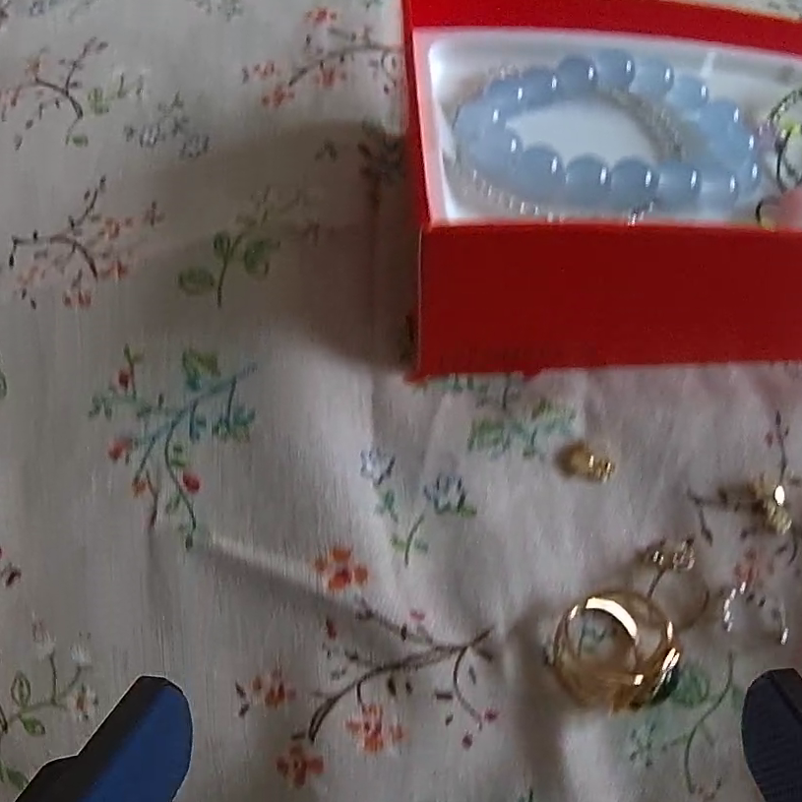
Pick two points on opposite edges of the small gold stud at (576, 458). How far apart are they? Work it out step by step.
True size ~ 1.5 cm
Opposite edges: (555, 454), (614, 467)
Size in pixels = sqrt((614 - 555)**2 + (467 - 454)**2) = 60 px
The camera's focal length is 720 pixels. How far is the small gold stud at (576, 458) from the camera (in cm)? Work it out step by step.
Depth = focal length * true size / size in pixels = 720 * 1.5 / 60 = 18.0 cm
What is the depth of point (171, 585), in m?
0.153
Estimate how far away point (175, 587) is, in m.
0.153
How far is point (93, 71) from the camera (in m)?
0.212
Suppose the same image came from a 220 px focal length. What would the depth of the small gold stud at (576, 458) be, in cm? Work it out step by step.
Depth = focal length * true size / size in pixels = 220 * 1.5 / 60 = 5.5 cm
